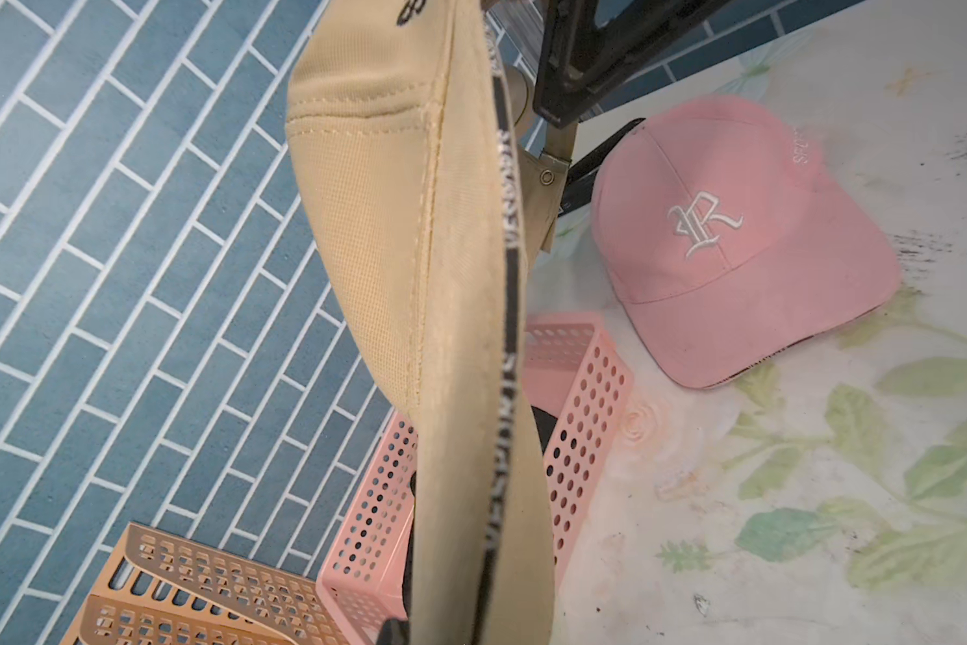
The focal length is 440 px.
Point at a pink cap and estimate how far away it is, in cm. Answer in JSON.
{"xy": [747, 258], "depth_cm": 33.2}
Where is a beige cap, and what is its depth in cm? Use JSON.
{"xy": [401, 142], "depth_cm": 12.1}
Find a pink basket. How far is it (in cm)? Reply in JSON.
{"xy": [371, 559], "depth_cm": 52.9}
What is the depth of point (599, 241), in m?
0.398
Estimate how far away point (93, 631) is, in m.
0.428
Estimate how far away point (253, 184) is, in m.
0.505
